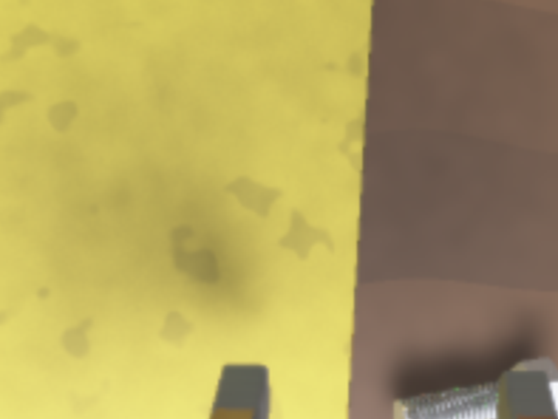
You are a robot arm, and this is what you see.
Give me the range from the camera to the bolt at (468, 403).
15.0 centimetres
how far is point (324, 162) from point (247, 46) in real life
2.5 centimetres
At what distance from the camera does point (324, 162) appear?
15.4 centimetres
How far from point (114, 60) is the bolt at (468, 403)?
9.1 centimetres
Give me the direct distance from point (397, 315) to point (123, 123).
6.3 centimetres
